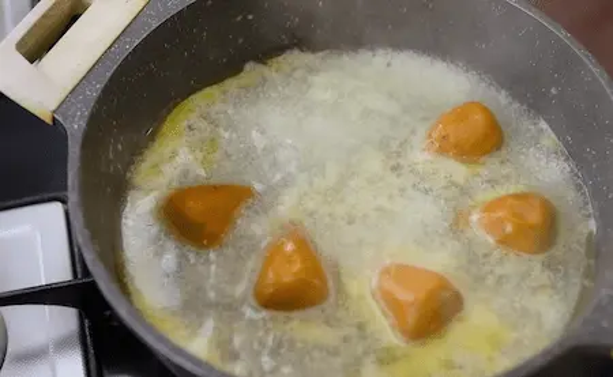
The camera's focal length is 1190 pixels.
i need the depth for the food in pot seen at column 203, row 212
(Unit: cm) No need to be exact. Just the number.
58

Guess the length of the food in pot seen at column 203, row 212. (Unit: cm) No need to be exact. Just the number.
4

